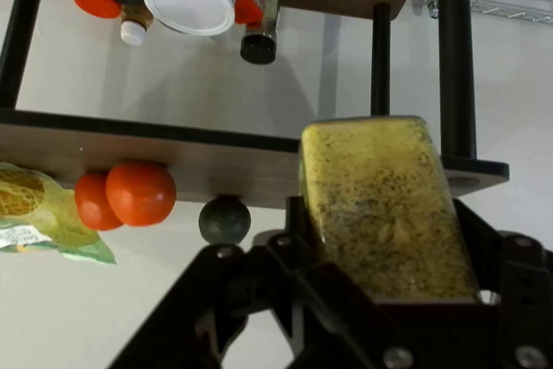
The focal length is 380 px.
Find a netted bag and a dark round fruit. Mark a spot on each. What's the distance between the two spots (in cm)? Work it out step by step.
Netted bag: at (33, 205), depth ≈ 38.9 cm
Dark round fruit: at (225, 220), depth ≈ 46.6 cm
Offset across the image ≈ 18.3 cm
Depth offset = 46.6 - 38.9 = 7.7 cm
Total distance = √(offset across the image² + depth offset²) = √(18.3² + 7.7²) = 19.9 cm
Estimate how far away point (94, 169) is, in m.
0.381
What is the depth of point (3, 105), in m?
0.502
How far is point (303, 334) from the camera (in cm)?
10.3
